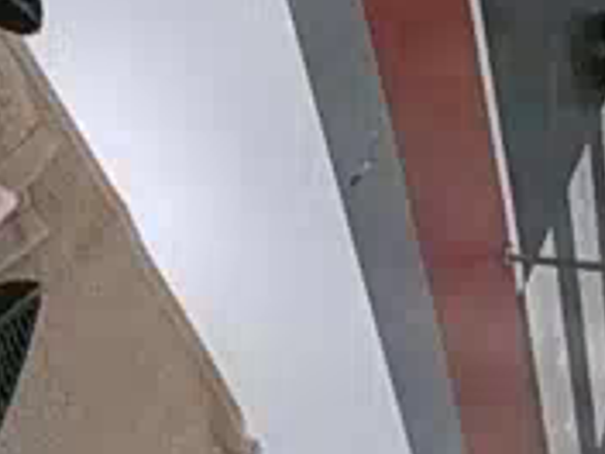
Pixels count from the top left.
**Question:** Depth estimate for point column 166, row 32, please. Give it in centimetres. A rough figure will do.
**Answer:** Depth: 42 centimeters.

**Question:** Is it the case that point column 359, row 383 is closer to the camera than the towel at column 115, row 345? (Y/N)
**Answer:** N

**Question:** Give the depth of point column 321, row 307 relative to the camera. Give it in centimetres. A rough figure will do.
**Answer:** Roughly 59 centimeters from the viewpoint.

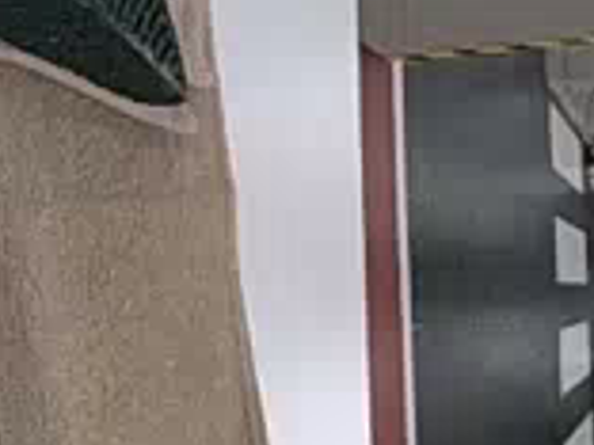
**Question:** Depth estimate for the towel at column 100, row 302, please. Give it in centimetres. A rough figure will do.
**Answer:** Depth: 37 centimeters.

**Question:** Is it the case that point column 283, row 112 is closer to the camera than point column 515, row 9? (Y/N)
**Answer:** Y

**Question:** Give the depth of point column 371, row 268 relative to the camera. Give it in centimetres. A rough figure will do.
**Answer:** Roughly 294 centimeters from the viewpoint.

